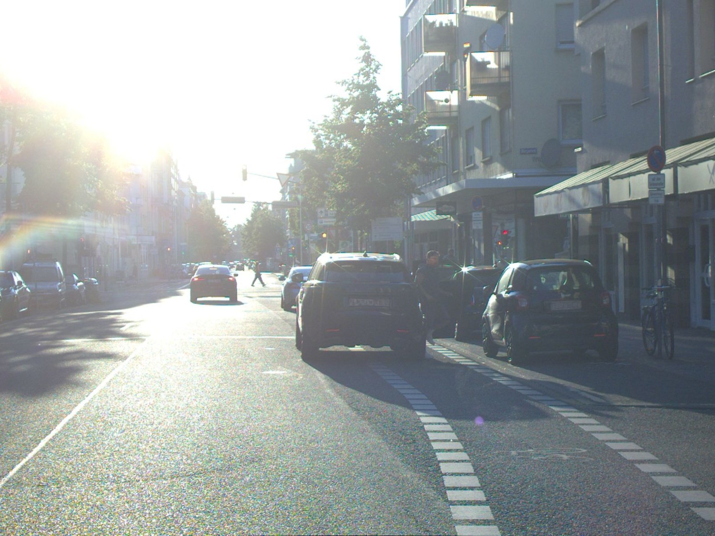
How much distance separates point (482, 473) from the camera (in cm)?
1120

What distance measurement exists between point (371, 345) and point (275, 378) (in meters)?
3.75

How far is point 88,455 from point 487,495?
11.8ft

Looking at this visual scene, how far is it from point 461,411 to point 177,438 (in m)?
3.84

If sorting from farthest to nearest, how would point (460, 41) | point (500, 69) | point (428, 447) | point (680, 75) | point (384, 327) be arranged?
1. point (460, 41)
2. point (500, 69)
3. point (680, 75)
4. point (384, 327)
5. point (428, 447)

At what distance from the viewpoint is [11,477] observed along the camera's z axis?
10.7 meters

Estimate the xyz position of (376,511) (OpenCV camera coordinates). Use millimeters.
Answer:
(115, 1500, 9503)

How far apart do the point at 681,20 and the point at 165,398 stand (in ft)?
58.1

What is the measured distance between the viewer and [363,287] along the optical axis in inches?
899

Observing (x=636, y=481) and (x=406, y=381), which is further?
(x=406, y=381)

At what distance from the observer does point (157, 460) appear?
39.0ft

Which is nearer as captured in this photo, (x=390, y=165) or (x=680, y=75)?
(x=680, y=75)

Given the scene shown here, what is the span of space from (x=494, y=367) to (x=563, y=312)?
1.33 meters

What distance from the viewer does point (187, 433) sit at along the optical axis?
45.0 ft

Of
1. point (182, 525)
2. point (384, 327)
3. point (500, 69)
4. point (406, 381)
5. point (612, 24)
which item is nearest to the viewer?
point (182, 525)

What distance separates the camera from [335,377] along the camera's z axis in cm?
2043

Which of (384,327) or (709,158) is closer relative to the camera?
(384,327)

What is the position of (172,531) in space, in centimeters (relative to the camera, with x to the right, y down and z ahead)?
(-106, 150, 876)

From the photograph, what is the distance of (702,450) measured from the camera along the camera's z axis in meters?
12.7

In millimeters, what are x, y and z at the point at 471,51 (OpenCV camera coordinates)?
(4527, -8542, 60813)

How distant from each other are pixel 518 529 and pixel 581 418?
6609 millimetres

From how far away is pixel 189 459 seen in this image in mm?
11855

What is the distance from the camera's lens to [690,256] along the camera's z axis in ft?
101
